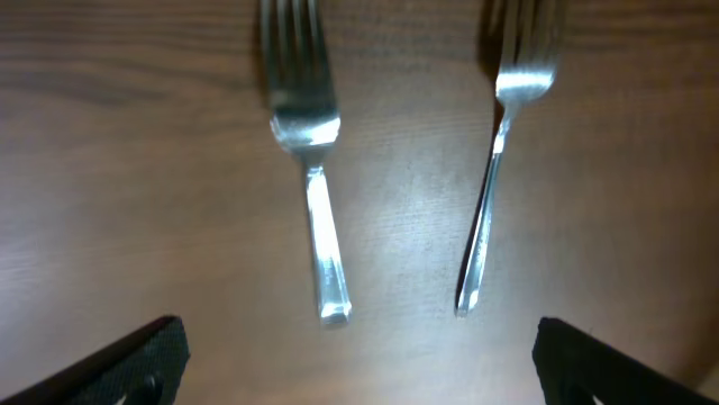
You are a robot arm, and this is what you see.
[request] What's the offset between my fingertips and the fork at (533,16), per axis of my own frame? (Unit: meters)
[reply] The fingertips will meet the fork at (533,16) after a gripper-frame move of 0.073 metres to the right, 0.079 metres up and 0.097 metres forward.
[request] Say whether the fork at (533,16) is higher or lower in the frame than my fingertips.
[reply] In the frame, the fork at (533,16) appears higher than the fingertips.
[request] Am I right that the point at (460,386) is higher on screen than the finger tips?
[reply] No.
